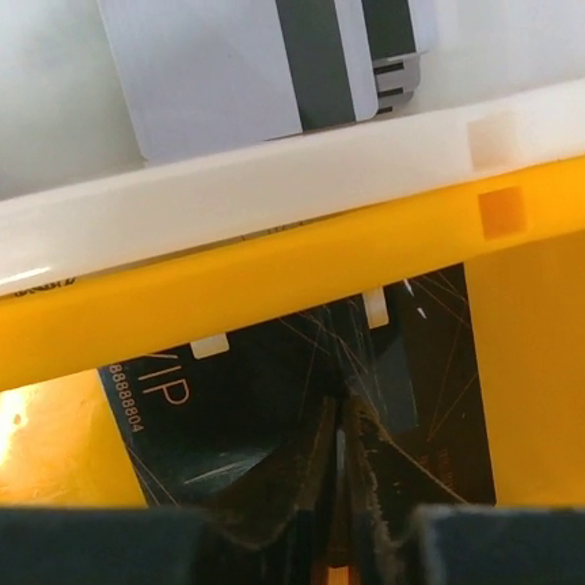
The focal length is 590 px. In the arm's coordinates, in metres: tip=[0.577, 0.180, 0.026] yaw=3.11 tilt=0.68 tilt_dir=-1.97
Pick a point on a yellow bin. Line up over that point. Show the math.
Yellow bin: pixel (12, 430)
Spot straight below the gripper: (320, 381)
Offset right in the image: about -0.080 m
Offset up in the image: about -0.005 m
Image right, in the arm's axes = (cos(yaw), sin(yaw)) = (cos(3.11), sin(3.11)) = (-1.000, 0.032)
Image up, in the arm's axes = (-sin(yaw), cos(yaw)) = (-0.032, -1.000)
Move = offset right * image right + offset up * image up = -0.080 * (-1.000, 0.032) + (-0.005) * (-0.032, -1.000) = (0.080, 0.002) m
Goal = tip + move = (0.577, 0.180) + (0.080, 0.002) = (0.657, 0.182) m
Distance to move = sqrt(0.080^2 + 0.002^2) = 0.080 m
Lined up already (within 0.02 m)? 0.080 >= 0.02, so no
